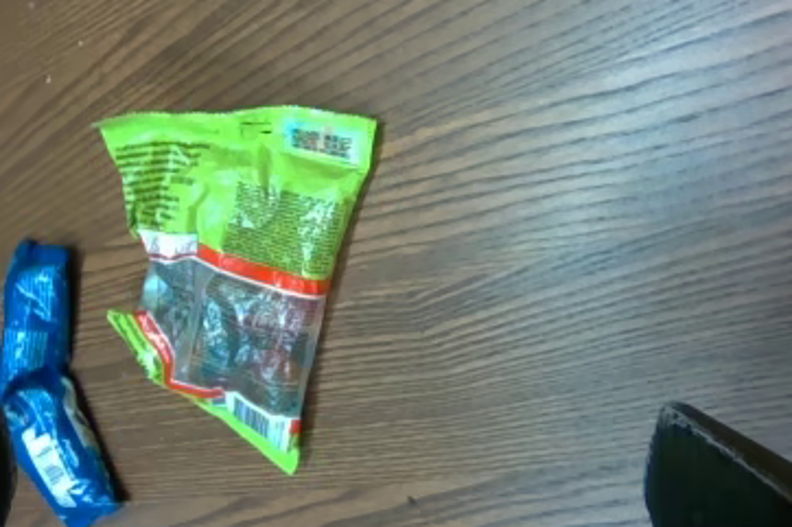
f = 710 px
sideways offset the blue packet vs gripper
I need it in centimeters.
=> left by 18.6 centimetres
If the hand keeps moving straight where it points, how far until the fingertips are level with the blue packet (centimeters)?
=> 27.8 centimetres
